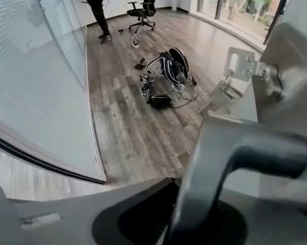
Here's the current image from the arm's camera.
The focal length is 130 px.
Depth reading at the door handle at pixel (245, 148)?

Approx. 0.06 m.

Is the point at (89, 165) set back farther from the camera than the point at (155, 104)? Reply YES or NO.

NO.

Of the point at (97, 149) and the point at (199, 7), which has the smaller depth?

The point at (97, 149).

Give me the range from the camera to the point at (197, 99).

Approx. 1.36 m.

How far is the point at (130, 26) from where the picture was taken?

Approx. 2.63 m.

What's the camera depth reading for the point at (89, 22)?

Approx. 3.20 m.

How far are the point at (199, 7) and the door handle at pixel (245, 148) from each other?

Approx. 4.79 m.

